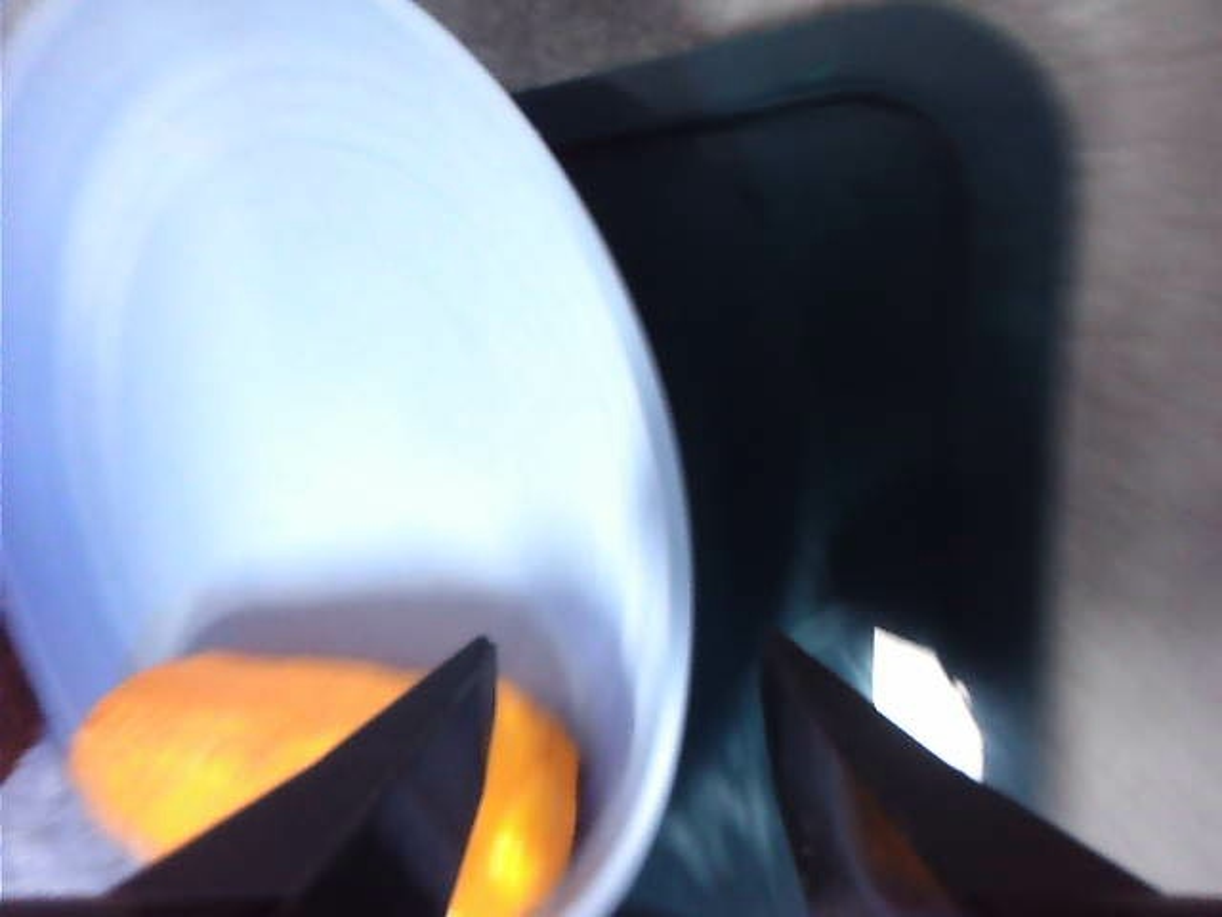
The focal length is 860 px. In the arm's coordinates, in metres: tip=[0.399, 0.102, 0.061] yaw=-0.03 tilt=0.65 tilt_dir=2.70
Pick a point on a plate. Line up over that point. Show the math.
Plate: at (657, 574)
Where the gripper would land: (729, 612)
Error right in the picture: about -0.008 m
Error up in the picture: about 0.008 m
Picture right, in the arm's axes = (cos(yaw), sin(yaw)) = (cos(-0.03), sin(-0.03)) = (1.000, -0.030)
Picture up, in the arm's axes = (-sin(yaw), cos(yaw)) = (0.030, 1.000)
Move = error right * picture right + error up * picture up = -0.008 * (1.000, -0.030) + 0.008 * (0.030, 1.000) = (-0.008, 0.008) m
New position = tip + move = (0.399, 0.102) + (-0.008, 0.008) = (0.391, 0.110) m
Distance to move = sqrt((-0.008)^2 + 0.008^2) = 0.011 m
Already lined up (within 0.02 m)? 0.011 < 0.02, so yes
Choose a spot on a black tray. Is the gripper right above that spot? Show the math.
Black tray: at (860, 342)
Where the gripper would land: (729, 612)
Error right in the picture: about 0.021 m
Error up in the picture: about 0.047 m
Picture right, in the arm's axes = (cos(yaw), sin(yaw)) = (cos(-0.03), sin(-0.03)) = (1.000, -0.030)
Picture up, in the arm's axes = (-sin(yaw), cos(yaw)) = (0.030, 1.000)
Move = error right * picture right + error up * picture up = 0.021 * (1.000, -0.030) + 0.047 * (0.030, 1.000) = (0.022, 0.046) m
New position = tip + move = (0.399, 0.102) + (0.022, 0.046) = (0.421, 0.148) m
Distance to move = sqrt(0.022^2 + 0.046^2) = 0.051 m
Lined up (within 0.02 m)? 0.051 >= 0.02, so no
